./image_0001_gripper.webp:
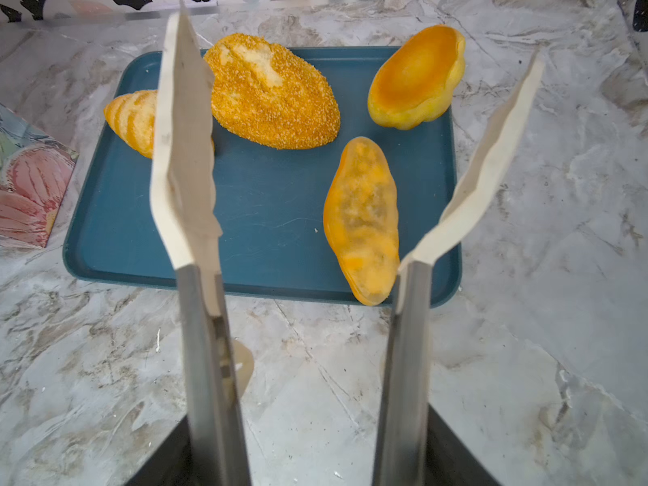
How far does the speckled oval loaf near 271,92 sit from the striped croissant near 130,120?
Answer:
0.138 m
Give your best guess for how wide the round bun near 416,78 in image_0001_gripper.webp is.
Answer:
0.068 m
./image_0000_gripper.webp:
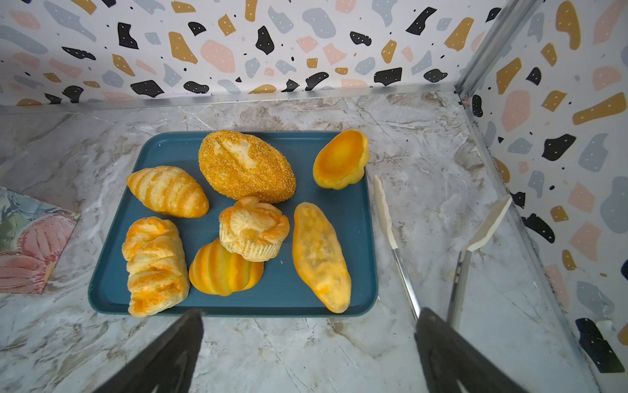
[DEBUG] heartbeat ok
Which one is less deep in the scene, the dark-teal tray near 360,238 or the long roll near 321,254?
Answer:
The long roll
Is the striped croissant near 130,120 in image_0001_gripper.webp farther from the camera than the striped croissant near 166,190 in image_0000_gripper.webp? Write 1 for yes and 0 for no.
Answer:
0
